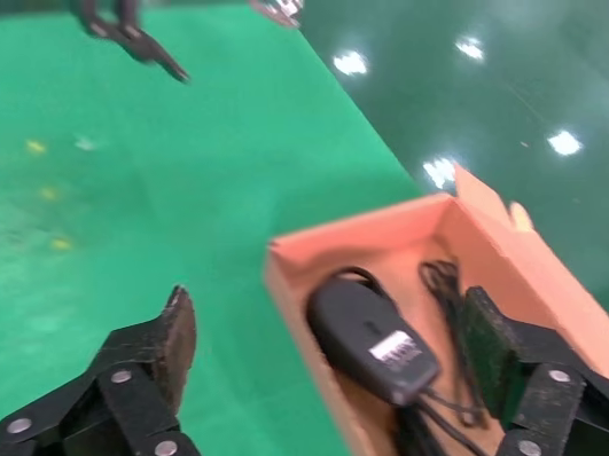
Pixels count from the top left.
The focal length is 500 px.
How broad is the mouse located at column 372, row 338?
1. 11.7 centimeters 2. 2.7 centimeters 3. 5.6 centimeters 4. 24.2 centimeters
=> 3.
Let me know the depth of the mouse located at column 372, row 338.
1. 33.6 centimeters 2. 16.5 centimeters
=> 1.
The mouse located at column 372, row 338: how long?
1. 47.7 centimeters 2. 103.9 centimeters 3. 10.1 centimeters 4. 21.9 centimeters
=> 3.
